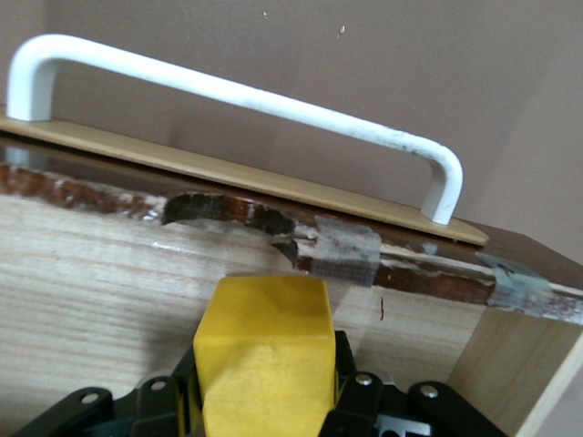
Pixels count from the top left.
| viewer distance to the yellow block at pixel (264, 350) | 12.8 cm |
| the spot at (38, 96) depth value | 11.8 cm |
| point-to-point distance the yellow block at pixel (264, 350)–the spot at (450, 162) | 9.9 cm |
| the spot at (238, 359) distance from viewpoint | 12.8 cm |
